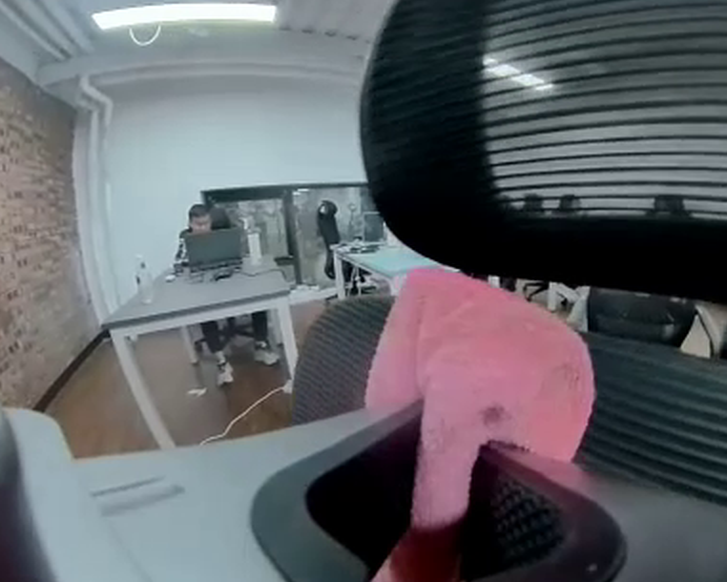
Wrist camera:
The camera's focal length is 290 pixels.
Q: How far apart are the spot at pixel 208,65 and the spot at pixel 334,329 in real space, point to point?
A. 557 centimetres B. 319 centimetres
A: B.
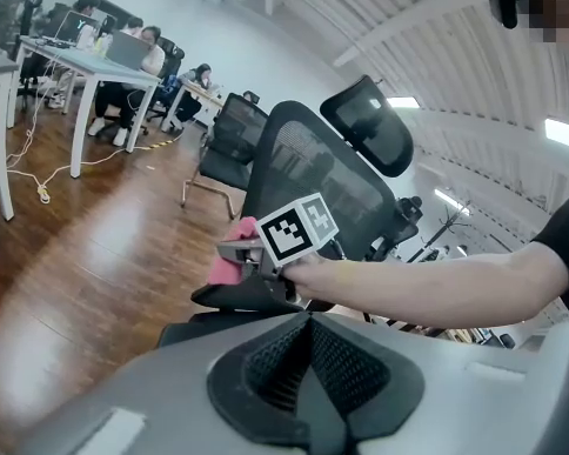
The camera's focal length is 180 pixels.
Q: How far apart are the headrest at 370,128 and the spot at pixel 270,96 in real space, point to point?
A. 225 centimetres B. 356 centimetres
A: B.
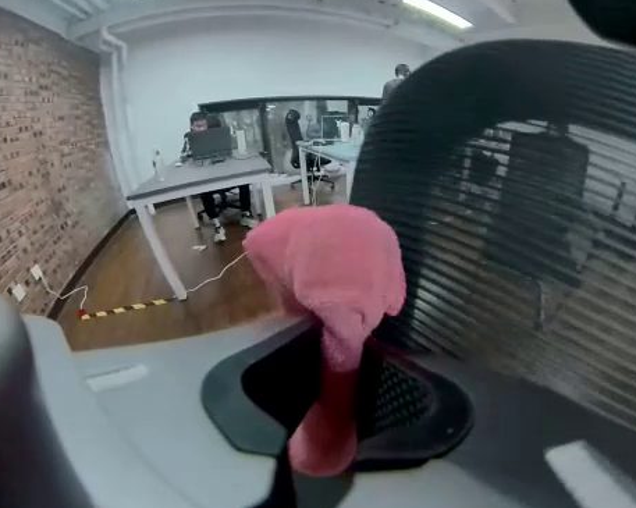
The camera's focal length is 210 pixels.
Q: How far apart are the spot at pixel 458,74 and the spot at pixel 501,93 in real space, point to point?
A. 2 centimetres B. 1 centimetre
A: A.
